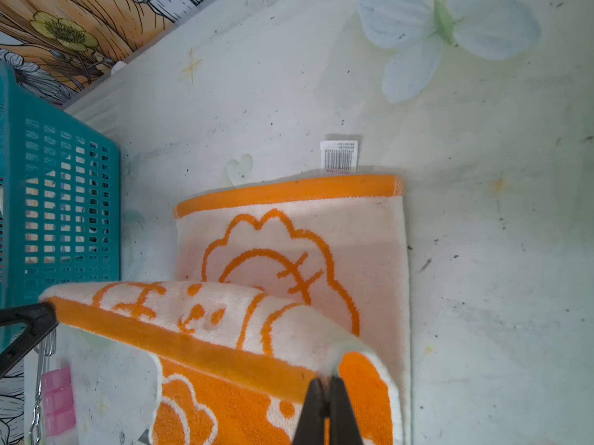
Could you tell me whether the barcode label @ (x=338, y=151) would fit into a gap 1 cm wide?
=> No
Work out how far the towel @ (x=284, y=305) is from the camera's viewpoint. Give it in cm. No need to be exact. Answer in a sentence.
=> The towel @ (x=284, y=305) has a depth from the camera of 14 cm.
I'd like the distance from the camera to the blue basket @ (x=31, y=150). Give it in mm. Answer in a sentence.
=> The blue basket @ (x=31, y=150) is at a depth of 254 mm.
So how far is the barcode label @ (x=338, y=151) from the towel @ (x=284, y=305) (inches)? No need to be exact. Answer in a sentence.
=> The estimated distance from the towel @ (x=284, y=305) to the barcode label @ (x=338, y=151) is 5 in.
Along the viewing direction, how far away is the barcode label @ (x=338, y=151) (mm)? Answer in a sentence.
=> Measured from the camera, the barcode label @ (x=338, y=151) is 195 mm away.
